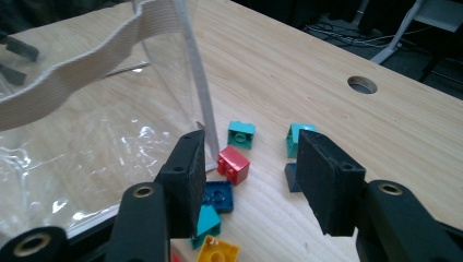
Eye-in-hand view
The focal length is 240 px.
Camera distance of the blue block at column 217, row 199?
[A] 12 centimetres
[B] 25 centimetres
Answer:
B
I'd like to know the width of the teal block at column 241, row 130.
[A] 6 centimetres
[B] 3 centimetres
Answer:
B
